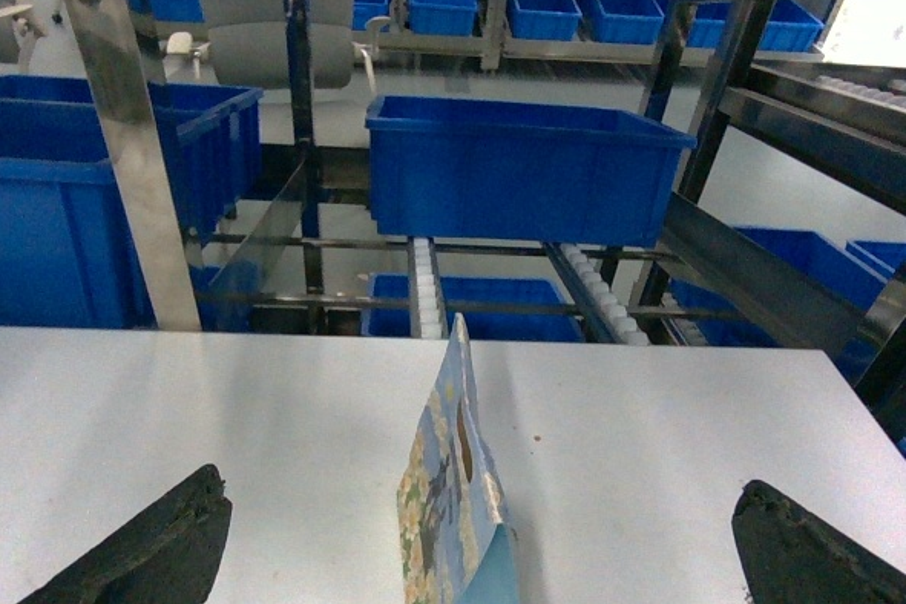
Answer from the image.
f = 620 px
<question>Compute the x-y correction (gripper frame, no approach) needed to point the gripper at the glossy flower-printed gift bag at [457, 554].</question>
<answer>Right by 0.2 centimetres, down by 14.5 centimetres.</answer>
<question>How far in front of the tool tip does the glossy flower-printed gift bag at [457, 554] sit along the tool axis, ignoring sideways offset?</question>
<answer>11.3 centimetres.</answer>
